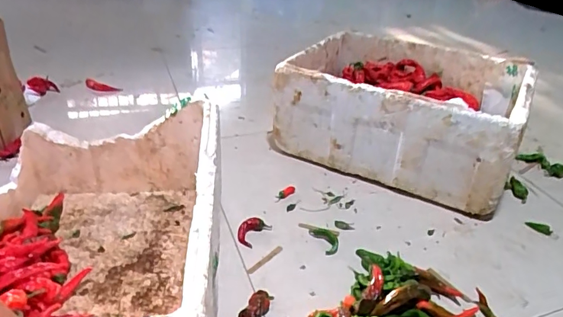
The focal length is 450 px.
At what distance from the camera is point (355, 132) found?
1.154 m

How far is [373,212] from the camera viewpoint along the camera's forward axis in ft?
3.500

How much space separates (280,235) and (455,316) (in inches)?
14.94

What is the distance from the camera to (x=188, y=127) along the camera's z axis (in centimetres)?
95.7

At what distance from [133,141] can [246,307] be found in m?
0.448

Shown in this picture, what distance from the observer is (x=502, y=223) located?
1090 millimetres

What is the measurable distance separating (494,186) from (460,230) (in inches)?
5.11

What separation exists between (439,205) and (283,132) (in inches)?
17.77

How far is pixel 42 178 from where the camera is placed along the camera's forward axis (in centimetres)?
101.0

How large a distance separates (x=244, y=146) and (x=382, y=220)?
47.0 centimetres

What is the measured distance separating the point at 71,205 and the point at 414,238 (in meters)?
0.763

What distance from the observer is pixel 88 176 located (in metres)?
1.008

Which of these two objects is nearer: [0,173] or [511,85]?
[0,173]

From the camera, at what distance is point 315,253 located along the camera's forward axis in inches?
36.95

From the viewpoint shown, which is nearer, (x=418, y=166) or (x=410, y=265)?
(x=410, y=265)

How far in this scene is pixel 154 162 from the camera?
1.012m

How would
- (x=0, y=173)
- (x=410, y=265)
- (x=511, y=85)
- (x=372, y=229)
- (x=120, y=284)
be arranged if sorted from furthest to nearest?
(x=511, y=85)
(x=0, y=173)
(x=372, y=229)
(x=410, y=265)
(x=120, y=284)

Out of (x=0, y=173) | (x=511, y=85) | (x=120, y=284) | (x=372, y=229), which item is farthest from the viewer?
(x=511, y=85)

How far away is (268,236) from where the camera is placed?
976 mm

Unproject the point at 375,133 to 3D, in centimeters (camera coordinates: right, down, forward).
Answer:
(23.8, -6.3, 112.7)

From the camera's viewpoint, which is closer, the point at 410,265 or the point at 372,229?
the point at 410,265

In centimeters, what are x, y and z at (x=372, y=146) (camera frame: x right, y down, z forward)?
(23.3, -3.0, 114.7)

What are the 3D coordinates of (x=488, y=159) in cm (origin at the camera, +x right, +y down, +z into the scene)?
(47.7, 0.3, 102.9)
